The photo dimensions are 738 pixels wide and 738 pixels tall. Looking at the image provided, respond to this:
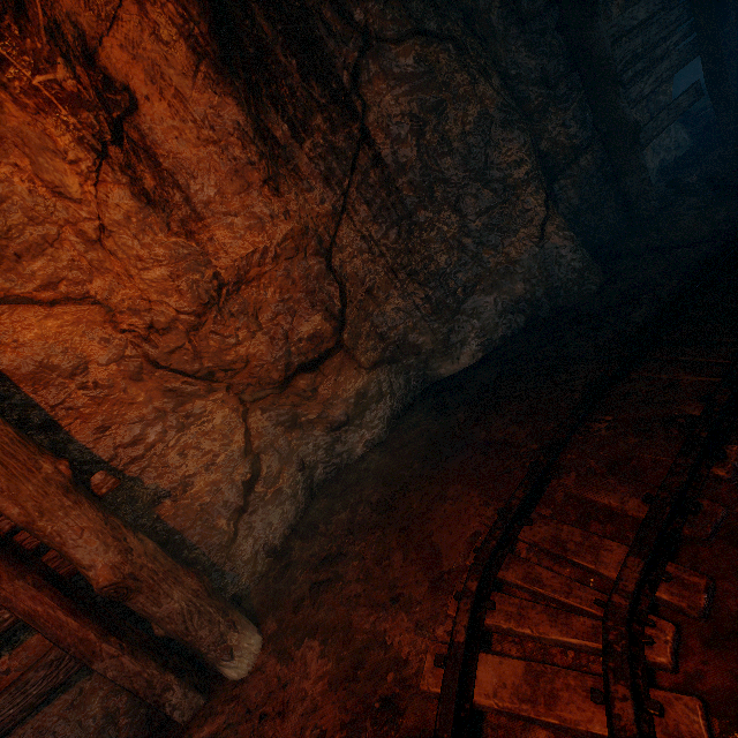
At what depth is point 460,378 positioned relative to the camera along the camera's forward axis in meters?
4.48

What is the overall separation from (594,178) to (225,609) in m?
6.32

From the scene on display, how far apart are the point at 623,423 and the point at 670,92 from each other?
733 centimetres

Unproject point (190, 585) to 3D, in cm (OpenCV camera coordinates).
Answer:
(-127, 154, 262)

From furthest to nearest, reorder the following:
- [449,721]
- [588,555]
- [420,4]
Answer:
[420,4] > [588,555] > [449,721]

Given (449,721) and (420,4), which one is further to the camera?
(420,4)

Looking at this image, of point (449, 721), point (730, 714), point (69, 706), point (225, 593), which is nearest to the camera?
point (730, 714)

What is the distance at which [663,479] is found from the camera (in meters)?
2.08

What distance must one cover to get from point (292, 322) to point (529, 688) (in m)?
2.97

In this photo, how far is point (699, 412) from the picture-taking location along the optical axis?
2277 millimetres

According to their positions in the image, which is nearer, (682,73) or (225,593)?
(225,593)

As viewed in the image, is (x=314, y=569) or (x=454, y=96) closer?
(x=314, y=569)

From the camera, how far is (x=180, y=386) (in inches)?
127

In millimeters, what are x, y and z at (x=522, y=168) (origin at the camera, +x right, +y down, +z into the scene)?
(1793, -2330, 4297)

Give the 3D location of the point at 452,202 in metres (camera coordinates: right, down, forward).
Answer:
(0.95, -1.90, 4.20)

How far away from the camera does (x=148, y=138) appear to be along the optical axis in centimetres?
271

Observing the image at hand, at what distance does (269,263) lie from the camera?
10.5ft

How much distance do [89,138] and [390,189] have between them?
2.55 meters

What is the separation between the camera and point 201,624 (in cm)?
260

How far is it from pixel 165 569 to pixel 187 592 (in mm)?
233

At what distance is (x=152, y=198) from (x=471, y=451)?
3.22 metres

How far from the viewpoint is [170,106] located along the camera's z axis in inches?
107

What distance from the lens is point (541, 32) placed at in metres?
4.43
